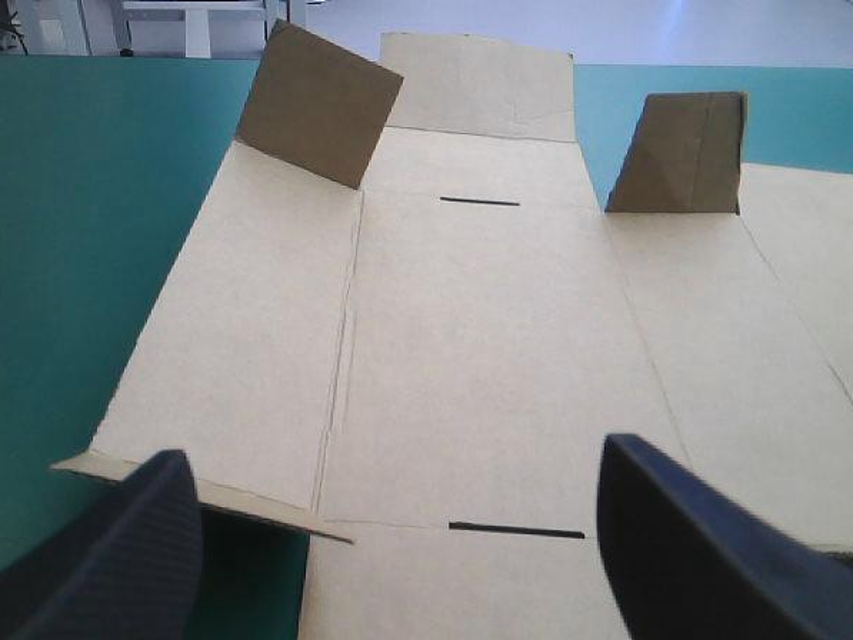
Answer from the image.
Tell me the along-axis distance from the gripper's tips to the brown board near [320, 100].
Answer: roughly 42.6 cm
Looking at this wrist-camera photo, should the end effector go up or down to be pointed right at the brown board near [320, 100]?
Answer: up
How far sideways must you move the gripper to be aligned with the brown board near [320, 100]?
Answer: left 4.7 cm
